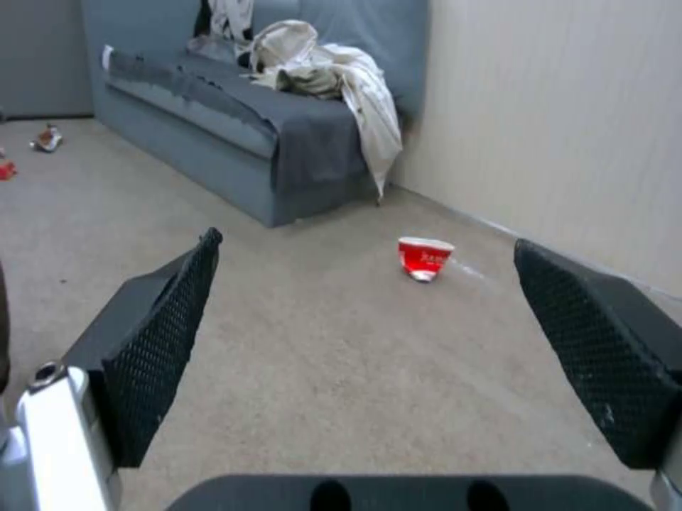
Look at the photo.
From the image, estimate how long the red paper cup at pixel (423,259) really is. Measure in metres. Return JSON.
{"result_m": 0.127}

